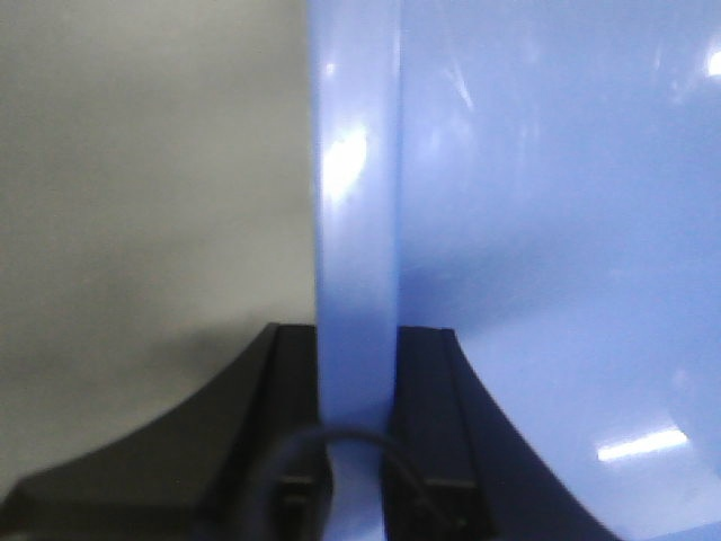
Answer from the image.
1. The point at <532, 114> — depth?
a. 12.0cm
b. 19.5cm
a.
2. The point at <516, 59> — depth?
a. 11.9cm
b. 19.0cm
a.
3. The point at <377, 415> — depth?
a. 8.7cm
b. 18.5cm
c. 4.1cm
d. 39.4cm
a.
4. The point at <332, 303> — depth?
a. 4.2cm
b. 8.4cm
b.
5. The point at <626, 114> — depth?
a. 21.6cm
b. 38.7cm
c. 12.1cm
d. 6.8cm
c.
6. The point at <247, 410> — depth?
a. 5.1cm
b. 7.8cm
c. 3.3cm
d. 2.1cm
b.
